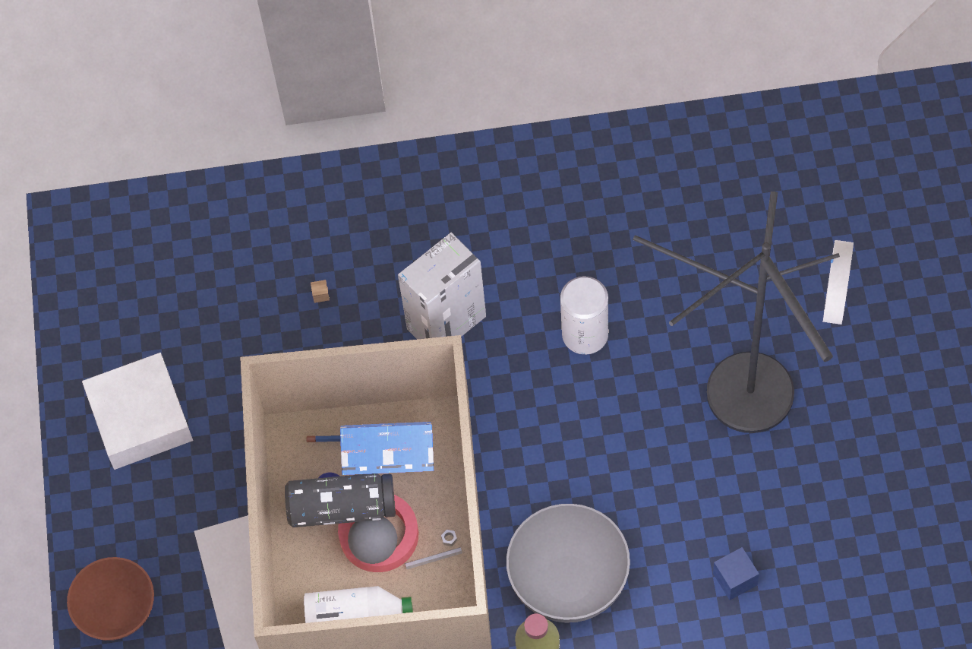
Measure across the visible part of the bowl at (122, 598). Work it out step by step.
Actual size ~ 11.7 cm
Edge pixels: (67, 598), (153, 598)
Apparent size = 153 - 67 = 86 px
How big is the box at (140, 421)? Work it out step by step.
Actual size ~ 13.3 cm
Edge pixels: (121, 367), (152, 454)
Apparent size = sqrt((152 - 121)**2 + (454 - 367)**2) = 92 px
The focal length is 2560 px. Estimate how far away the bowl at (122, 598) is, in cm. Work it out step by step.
Depth = focal length * actual size / apparent size = 2560 * 11.7 / 86 = 348.3 cm
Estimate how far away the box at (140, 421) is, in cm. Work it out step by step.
Depth = focal length * actual size / apparent size = 2560 * 13.3 / 92 = 370.1 cm
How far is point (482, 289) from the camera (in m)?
3.592
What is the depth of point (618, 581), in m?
3.449
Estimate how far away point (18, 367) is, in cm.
471.7
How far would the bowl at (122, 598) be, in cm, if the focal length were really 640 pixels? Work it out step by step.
Depth = focal length * actual size / apparent size = 640 * 11.7 / 86 = 87.1 cm
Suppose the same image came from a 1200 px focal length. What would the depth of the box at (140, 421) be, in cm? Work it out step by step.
Depth = focal length * actual size / apparent size = 1200 * 13.3 / 92 = 173.5 cm
